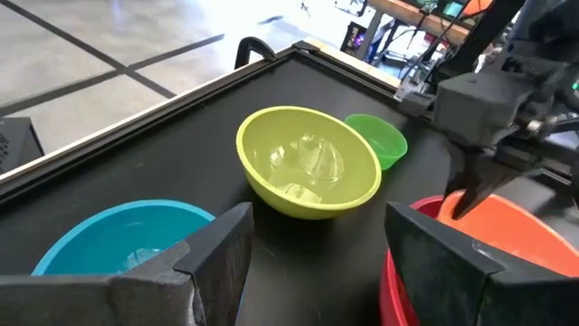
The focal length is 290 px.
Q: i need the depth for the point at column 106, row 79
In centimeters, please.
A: About 185.8 cm
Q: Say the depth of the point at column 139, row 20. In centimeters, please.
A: About 258.9 cm
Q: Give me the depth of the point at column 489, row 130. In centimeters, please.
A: About 19.5 cm
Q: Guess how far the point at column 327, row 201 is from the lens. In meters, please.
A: About 0.427 m
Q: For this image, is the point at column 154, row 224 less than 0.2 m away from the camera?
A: No
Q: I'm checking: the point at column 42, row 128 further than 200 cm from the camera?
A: No
